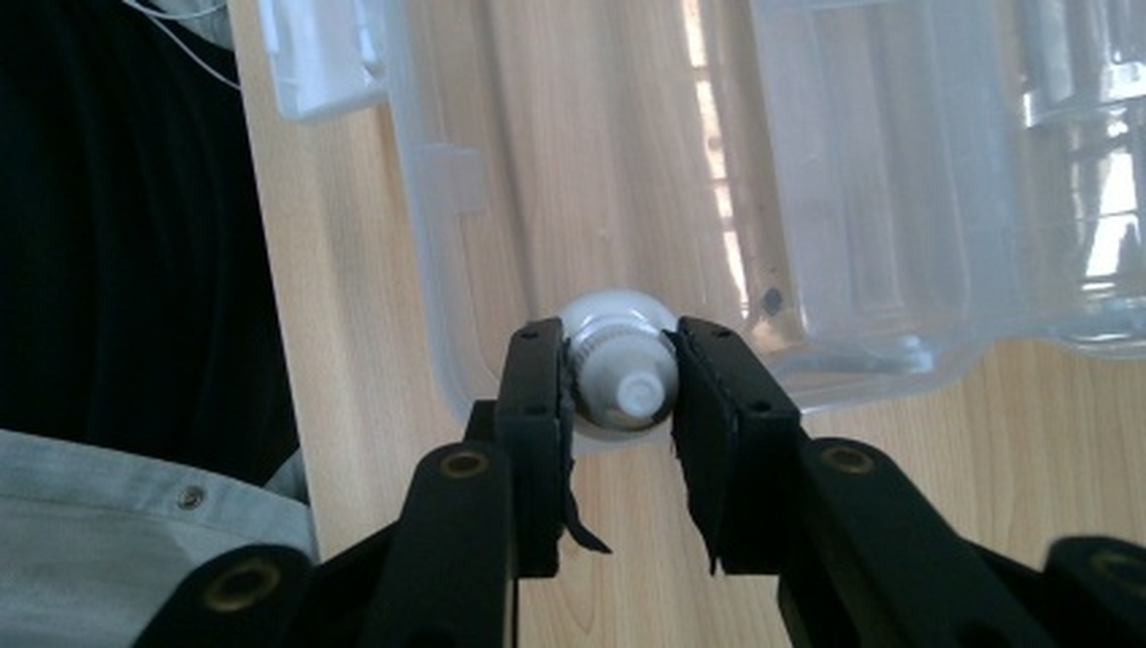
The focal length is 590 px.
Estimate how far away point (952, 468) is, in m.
0.305
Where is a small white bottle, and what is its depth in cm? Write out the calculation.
Location: (623, 357)
Edges: (571, 360), (674, 360)
Size in pixels = 674 - 571 = 103 px
True size: about 1.7 cm
Distance from the camera = focal length * true size / size in pixels = 590 * 1.7 / 103 = 9.7 cm
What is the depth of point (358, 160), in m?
0.273
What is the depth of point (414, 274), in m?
0.277
